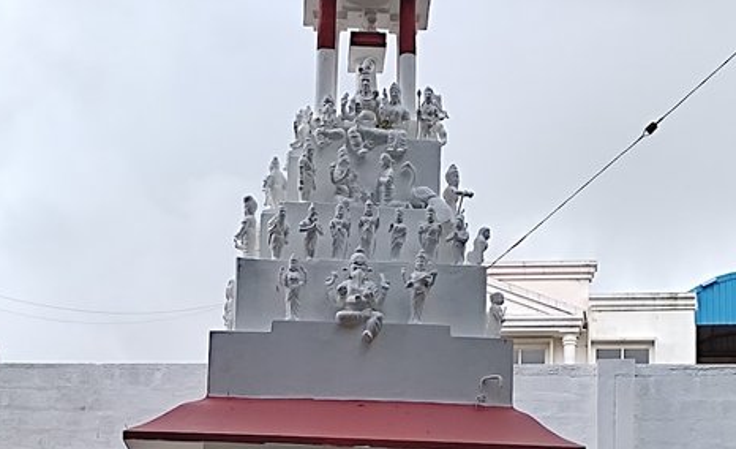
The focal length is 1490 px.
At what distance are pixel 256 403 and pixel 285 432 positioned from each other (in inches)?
26.0

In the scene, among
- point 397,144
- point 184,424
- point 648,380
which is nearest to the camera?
point 184,424

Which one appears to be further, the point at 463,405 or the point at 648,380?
the point at 648,380

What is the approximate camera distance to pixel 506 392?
33.2 ft

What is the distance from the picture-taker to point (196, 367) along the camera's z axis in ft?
49.2

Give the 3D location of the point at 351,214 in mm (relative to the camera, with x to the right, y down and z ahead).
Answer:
(-120, -74, 10734)

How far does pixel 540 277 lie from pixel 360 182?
12546mm

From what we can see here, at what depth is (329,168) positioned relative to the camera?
11023 millimetres

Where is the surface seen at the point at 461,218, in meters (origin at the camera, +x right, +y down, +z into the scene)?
(0.68, -0.04, 10.80)

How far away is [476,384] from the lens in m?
10.1

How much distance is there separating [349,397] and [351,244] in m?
1.21

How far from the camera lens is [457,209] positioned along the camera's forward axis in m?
11.0

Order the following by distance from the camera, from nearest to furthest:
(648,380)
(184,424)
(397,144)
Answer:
1. (184,424)
2. (397,144)
3. (648,380)

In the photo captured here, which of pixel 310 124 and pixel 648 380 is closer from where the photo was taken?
pixel 310 124

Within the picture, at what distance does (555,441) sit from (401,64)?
3.71 metres

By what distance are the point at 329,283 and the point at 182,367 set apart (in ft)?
16.6

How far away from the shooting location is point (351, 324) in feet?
33.4

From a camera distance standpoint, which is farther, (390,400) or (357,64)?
(357,64)

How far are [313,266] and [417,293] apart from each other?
765 millimetres

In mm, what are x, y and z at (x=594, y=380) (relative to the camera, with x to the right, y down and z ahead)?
(2264, 1554, 14904)

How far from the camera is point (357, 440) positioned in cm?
903

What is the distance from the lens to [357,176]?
36.1ft

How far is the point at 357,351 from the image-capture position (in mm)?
10134
